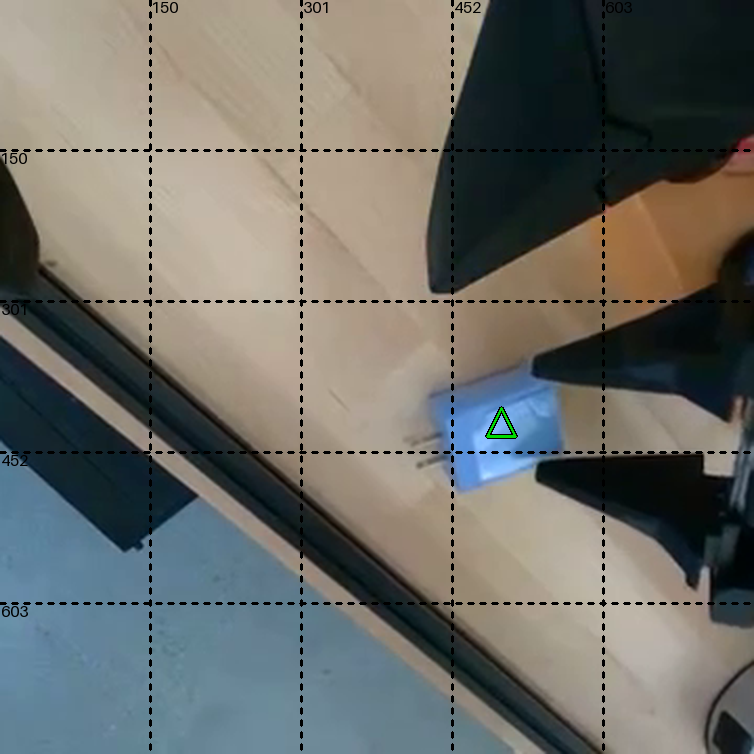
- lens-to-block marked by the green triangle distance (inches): 13
